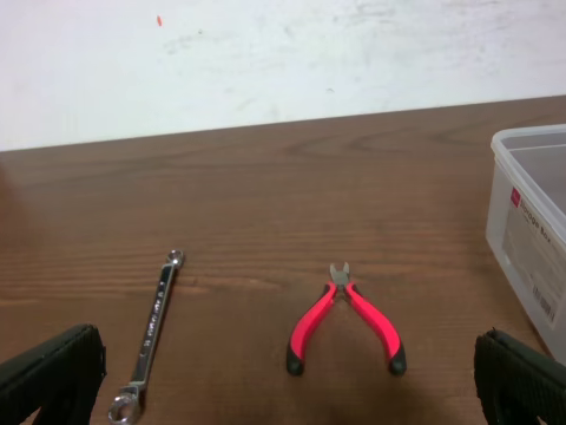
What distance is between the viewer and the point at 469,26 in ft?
1.67

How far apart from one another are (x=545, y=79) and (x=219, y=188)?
494 millimetres

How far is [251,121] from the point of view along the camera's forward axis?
0.60m

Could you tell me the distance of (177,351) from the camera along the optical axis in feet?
0.95

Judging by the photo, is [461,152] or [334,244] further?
[461,152]

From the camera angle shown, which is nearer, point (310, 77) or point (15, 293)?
point (15, 293)

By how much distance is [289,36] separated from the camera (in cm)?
52.8

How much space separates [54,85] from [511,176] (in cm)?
62.3

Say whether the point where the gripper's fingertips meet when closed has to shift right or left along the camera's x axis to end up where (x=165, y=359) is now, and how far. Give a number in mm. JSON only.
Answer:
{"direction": "left", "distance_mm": 88}

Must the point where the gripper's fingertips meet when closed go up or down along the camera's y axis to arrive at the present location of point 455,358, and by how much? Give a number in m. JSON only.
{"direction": "down", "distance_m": 0.064}

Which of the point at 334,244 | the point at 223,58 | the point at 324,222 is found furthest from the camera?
the point at 223,58

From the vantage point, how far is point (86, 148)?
632 millimetres

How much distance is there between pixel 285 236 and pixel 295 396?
0.16m

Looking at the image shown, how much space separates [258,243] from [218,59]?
1.024ft

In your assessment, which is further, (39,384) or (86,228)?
(86,228)

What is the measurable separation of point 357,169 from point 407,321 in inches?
8.95

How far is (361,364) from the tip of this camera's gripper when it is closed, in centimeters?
18.7

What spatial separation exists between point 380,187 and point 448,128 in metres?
0.17

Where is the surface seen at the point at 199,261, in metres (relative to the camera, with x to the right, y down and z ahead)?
(-0.079, 0.047, 0.368)

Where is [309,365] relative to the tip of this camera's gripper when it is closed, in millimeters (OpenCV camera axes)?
(18, 72, 170)

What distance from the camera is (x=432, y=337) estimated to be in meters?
0.27

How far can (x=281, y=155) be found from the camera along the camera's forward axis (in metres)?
0.52

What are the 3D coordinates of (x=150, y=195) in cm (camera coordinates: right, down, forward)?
(-16.5, -2.1, 48.1)

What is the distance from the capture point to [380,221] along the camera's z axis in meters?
0.38

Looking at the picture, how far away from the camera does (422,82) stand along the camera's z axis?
556mm

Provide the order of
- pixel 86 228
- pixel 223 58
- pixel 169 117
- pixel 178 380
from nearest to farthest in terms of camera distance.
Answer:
pixel 178 380, pixel 86 228, pixel 223 58, pixel 169 117

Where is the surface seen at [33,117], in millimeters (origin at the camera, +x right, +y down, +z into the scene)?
(-400, -152, 618)
